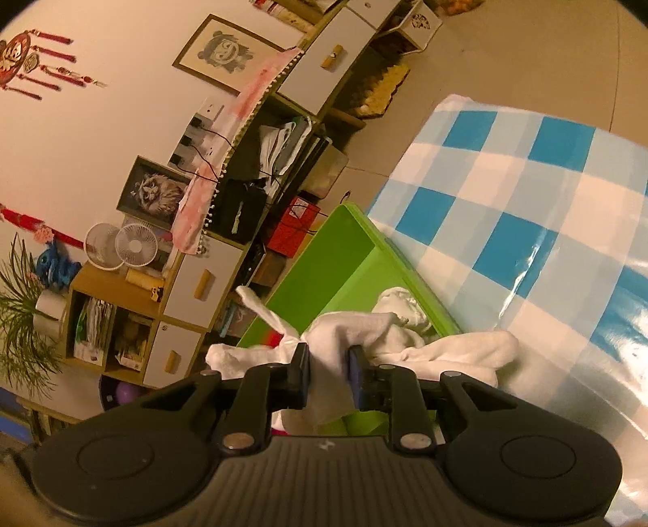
**Question:** The spot at 88,131 and the spot at 456,306: which of them is farther from the lens?
**Answer:** Measured from the camera, the farther of the spot at 88,131 and the spot at 456,306 is the spot at 88,131.

**Question:** What's the camera's distance to the spot at 183,218?
**Answer:** The spot at 183,218 is at a depth of 101.7 centimetres.

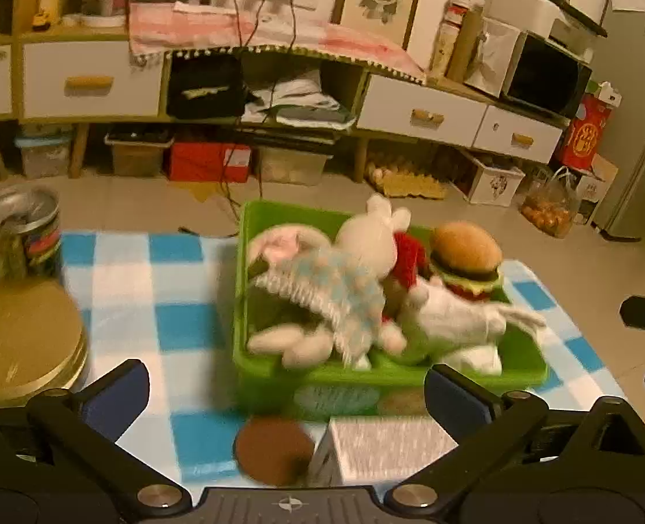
**Question:** The spot at 319,367 and the spot at 488,143: which of them is farther from the lens?
**Answer:** Measured from the camera, the farther of the spot at 319,367 and the spot at 488,143 is the spot at 488,143.

**Question:** What's the camera's distance to the spot at 315,127?
**Answer:** The spot at 315,127 is at a depth of 116.6 centimetres.

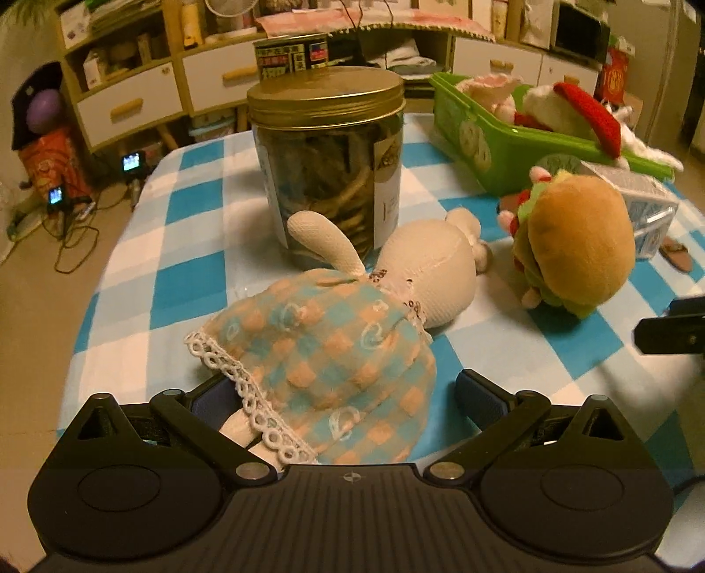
**Question:** The spot at 533,362 and the spot at 310,380: which of them is farther from the lens?
**Answer:** Measured from the camera, the farther of the spot at 533,362 and the spot at 310,380 is the spot at 533,362.

**Question:** What's the camera's distance to the spot at 380,33?
**Answer:** The spot at 380,33 is at a depth of 90.7 centimetres.

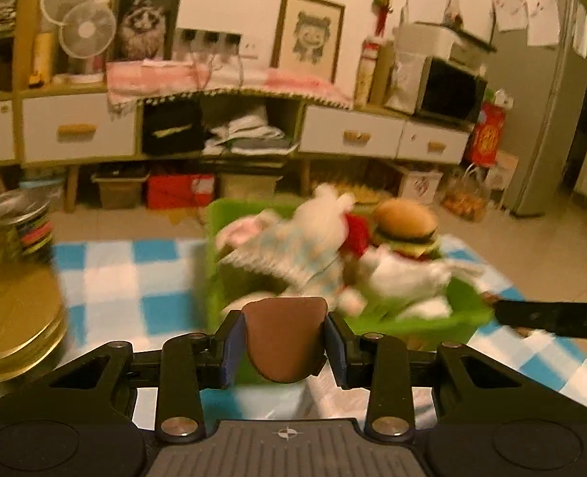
**Question:** The spot at 476,198 and the spot at 507,263: which of them is farther from the lens?
**Answer:** Measured from the camera, the farther of the spot at 476,198 and the spot at 507,263 is the spot at 476,198.

**Question:** What's the camera's distance to the spot at 542,96?
**Answer:** The spot at 542,96 is at a depth of 150.2 centimetres.

